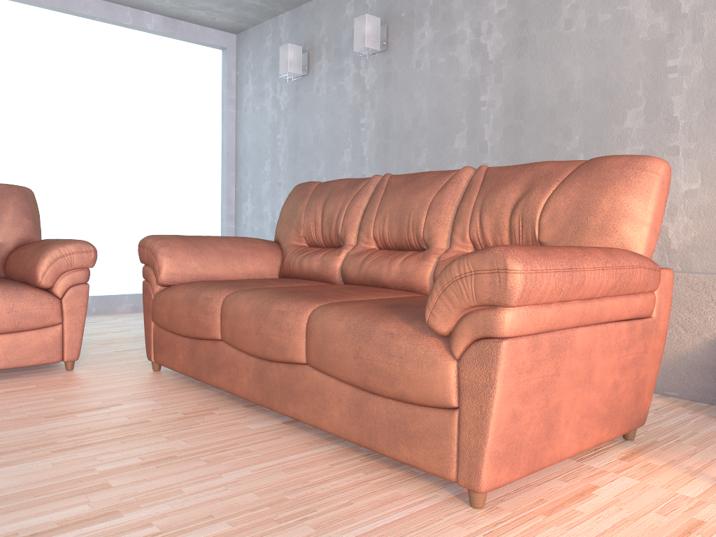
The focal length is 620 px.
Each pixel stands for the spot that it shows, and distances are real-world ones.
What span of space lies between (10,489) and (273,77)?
4209 mm

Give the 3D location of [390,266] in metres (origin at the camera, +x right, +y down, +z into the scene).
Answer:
(0.13, -0.01, 2.55)

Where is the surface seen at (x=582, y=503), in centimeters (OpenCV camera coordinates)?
(57, 60, 158)

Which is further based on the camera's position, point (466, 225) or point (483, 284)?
point (466, 225)

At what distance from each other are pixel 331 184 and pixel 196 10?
274cm

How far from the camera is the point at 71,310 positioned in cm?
292

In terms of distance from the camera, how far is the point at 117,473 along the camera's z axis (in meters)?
1.72

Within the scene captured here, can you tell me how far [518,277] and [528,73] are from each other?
2309mm

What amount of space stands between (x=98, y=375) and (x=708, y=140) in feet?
9.62

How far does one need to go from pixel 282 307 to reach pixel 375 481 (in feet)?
2.27

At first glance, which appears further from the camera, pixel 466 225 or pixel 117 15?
pixel 117 15

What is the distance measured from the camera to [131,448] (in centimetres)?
192

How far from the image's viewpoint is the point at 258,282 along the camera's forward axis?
2.70 meters

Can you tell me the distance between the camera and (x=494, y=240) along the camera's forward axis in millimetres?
2307

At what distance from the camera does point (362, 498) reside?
1.59 metres

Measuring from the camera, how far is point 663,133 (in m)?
2.84

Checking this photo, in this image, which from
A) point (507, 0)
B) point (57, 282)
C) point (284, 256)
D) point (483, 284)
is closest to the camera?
point (483, 284)

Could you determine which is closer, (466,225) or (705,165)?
(466,225)

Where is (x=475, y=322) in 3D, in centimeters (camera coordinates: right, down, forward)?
(28, 13, 149)

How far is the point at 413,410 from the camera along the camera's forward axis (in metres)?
1.66

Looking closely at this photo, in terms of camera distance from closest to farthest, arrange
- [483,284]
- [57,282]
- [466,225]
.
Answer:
1. [483,284]
2. [466,225]
3. [57,282]

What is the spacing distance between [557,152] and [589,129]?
20 centimetres

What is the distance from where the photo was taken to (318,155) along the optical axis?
477cm
